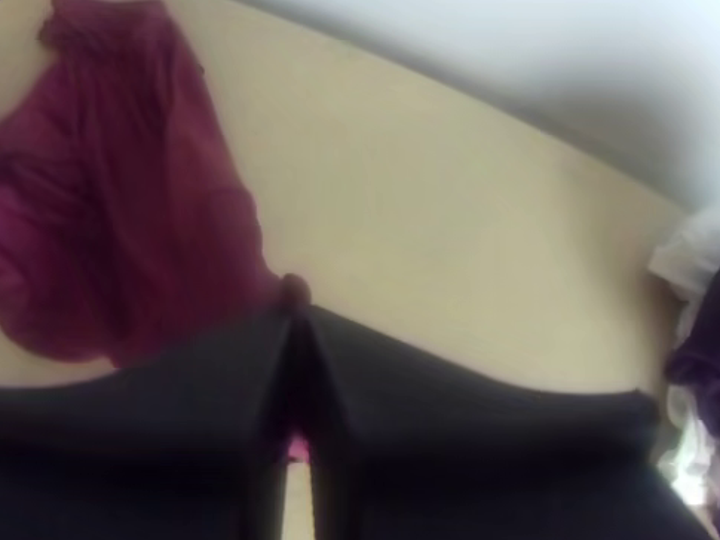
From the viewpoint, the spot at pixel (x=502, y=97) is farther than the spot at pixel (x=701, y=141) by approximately 0.128 m.
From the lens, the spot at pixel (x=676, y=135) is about 0.561 m away.
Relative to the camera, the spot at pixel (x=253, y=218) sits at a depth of 0.448 m.
